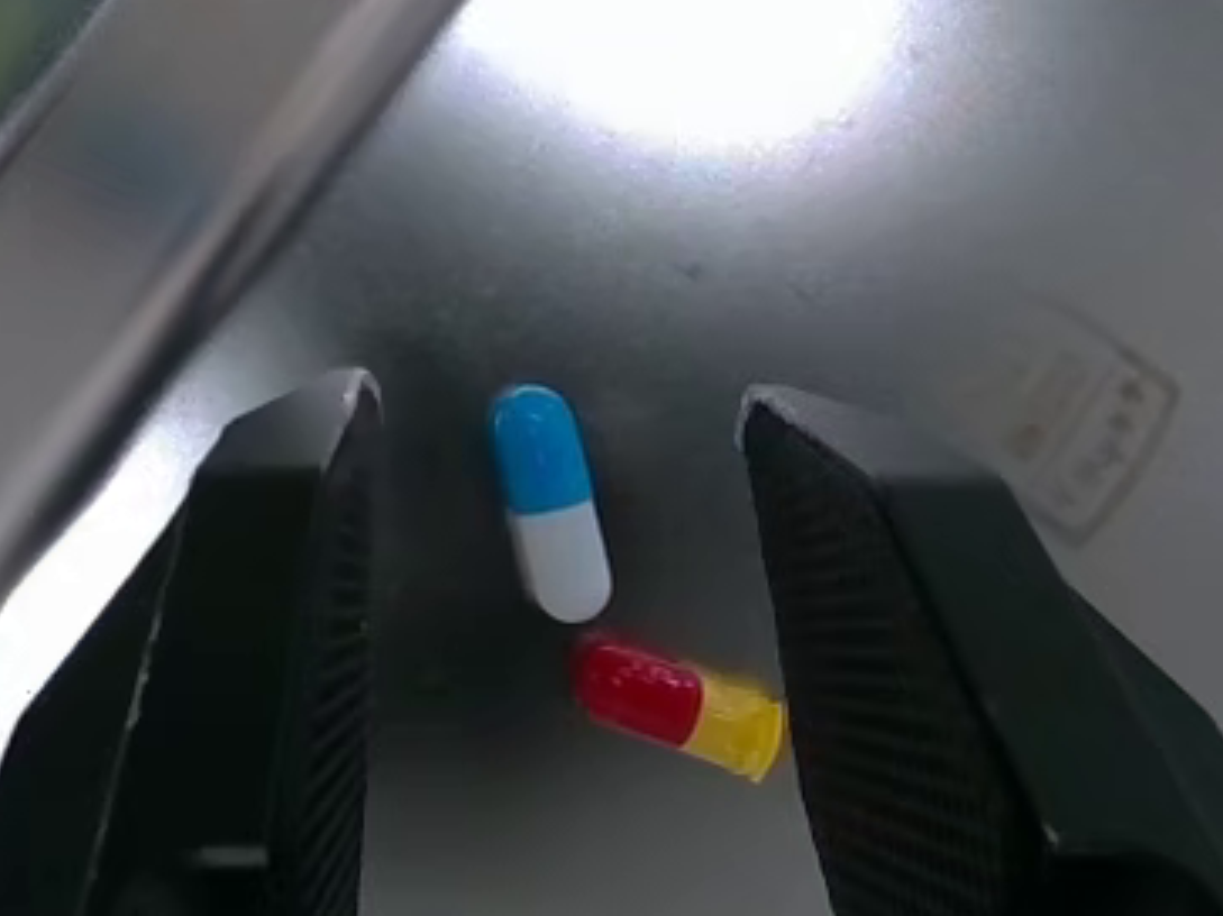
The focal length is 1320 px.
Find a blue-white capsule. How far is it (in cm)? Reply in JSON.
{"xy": [540, 452], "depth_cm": 11.8}
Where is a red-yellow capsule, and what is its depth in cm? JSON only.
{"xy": [712, 718], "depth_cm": 11.9}
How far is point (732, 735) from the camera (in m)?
0.12
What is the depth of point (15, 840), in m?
0.06
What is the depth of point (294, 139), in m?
0.12
